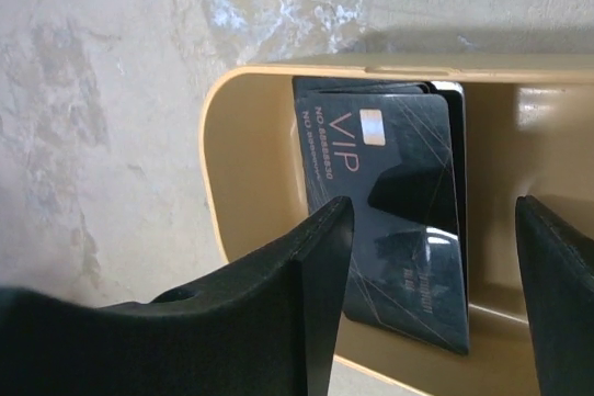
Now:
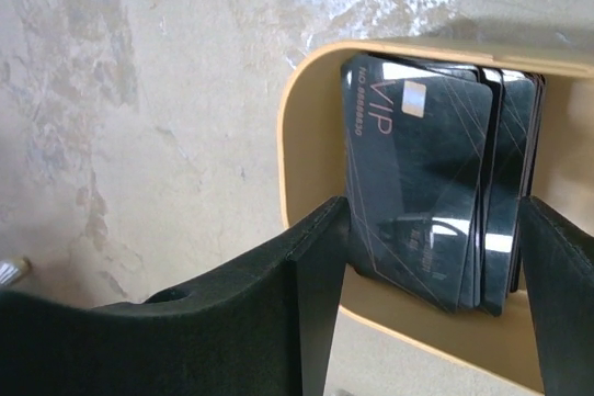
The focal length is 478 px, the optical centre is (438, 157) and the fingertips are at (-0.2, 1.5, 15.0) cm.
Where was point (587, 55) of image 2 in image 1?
[489, 56]
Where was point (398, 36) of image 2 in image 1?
[319, 55]
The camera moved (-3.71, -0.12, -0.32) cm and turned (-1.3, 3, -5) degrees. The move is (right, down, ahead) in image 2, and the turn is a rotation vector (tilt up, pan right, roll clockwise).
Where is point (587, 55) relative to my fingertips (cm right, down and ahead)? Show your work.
In image 1: (489, 56)
Lens distortion: small
Without the rotation = (489, 56) rotated by (1.3, -3, 5) degrees = (473, 49)
Parallax in x = 473 - 587 = -114 px
Pixels from centre = 473 - 438 = 35 px
Depth = (focal length * move right - pixels from centre * move ahead) / parallax = (478 * (-3.71) - 35 * (-0.32)) / (-114) = (-1773.38 - (-11.2)) / (-114) = -1762.18 / (-114) = 15.5 cm
Right of the camera = (x - centre x) * depth / focal length = (587 - 438) * 15.5 / 478 = 4.8 cm
Down from the camera = (y - centre y) * depth / focal length = (55 - 157) * 15.5 / 478 = -3.3 cm
Offset = (right, down, depth) - fingertips = (4.8, -3.3, 15.5) - (-0.2, 1.5, 15.0) = (5.0, -4.8, 0.5) cm
Is that point where the fingertips would close? no
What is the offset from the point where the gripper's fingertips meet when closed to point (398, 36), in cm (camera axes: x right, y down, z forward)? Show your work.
In image 1: (319, 55)
Lens distortion: small
Without the rotation = (319, 55) rotated by (1.3, -3, 5) degrees = (301, 31)
Parallax in x = 301 - 398 = -97 px
Pixels from centre = 301 - 438 = -137 px
Depth = (focal length * move right - pixels from centre * move ahead) / parallax = (478 * (-3.71) - (-137) * (-0.32)) / (-97) = (-1773.38 - 43.84) / (-97) = -1817.22 / (-97) = 18.7 cm
Right of the camera = (x - centre x) * depth / focal length = (398 - 438) * 18.7 / 478 = -1.6 cm
Down from the camera = (y - centre y) * depth / focal length = (36 - 157) * 18.7 / 478 = -4.7 cm
Offset = (right, down, depth) - fingertips = (-1.6, -4.7, 18.7) - (-0.2, 1.5, 15.0) = (-1.4, -6.2, 3.7) cm
Is that point where the fingertips would close? no
